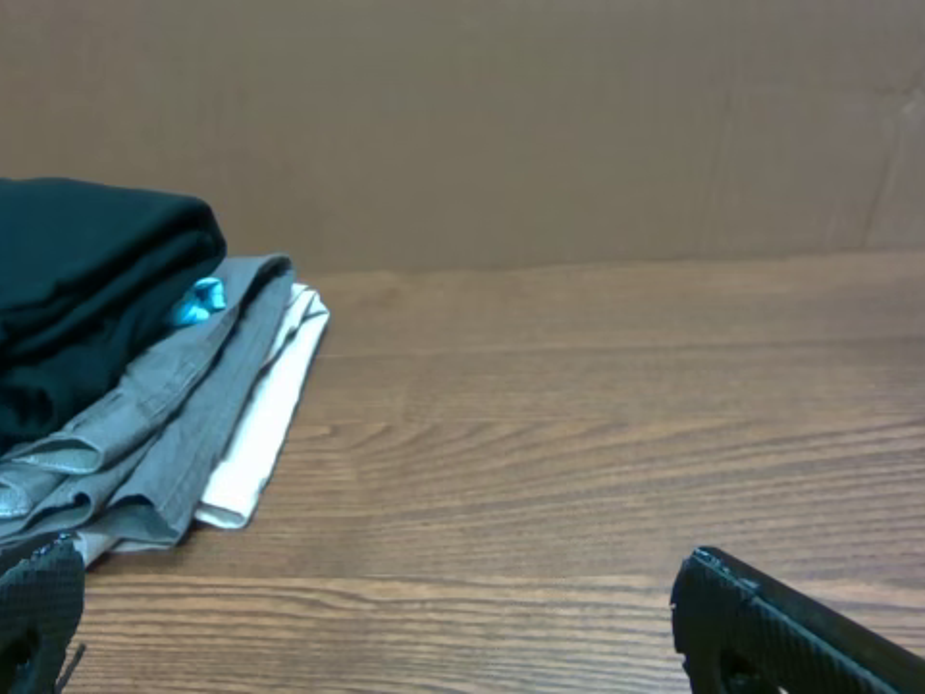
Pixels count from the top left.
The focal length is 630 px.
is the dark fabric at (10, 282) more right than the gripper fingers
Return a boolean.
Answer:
False
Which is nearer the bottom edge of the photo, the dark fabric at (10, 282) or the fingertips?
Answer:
The fingertips
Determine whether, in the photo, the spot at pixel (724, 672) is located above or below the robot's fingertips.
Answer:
Below
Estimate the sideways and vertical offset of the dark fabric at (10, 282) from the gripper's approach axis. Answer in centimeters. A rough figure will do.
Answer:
19 left / 4 down
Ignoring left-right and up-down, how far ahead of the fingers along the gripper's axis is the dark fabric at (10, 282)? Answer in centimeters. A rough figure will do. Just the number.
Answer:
23
